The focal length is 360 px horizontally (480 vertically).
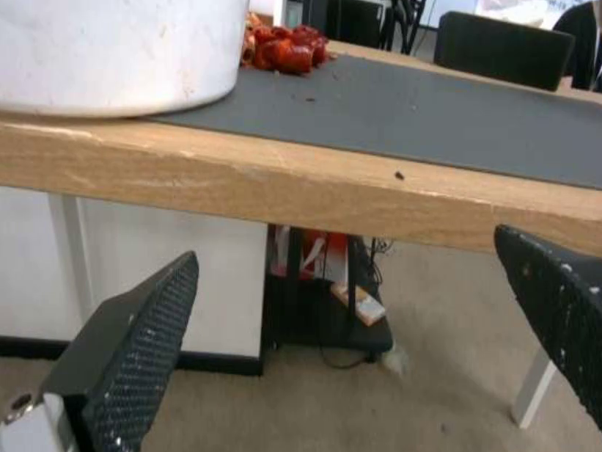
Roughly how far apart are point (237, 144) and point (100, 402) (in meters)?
0.120

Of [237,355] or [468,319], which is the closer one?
[237,355]

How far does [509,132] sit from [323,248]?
0.907m

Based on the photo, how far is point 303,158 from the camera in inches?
6.89

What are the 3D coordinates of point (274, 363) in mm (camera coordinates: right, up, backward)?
(-81, -322, -1120)

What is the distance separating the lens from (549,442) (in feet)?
3.389

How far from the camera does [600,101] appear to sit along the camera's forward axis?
0.631 metres

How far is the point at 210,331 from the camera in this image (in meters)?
1.034

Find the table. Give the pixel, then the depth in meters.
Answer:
[330, 187], 0.165 meters

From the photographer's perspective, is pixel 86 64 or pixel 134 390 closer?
pixel 134 390

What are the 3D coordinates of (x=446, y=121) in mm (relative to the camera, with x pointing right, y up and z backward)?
(118, 63, -282)

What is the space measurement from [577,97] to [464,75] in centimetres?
21.2

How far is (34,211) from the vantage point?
87.7 cm

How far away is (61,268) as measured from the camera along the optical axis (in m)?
0.845

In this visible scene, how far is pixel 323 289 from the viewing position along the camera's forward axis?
1313mm

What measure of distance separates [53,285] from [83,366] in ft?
3.522

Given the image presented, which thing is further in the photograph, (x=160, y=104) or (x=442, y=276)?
(x=442, y=276)

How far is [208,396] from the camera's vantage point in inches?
39.57
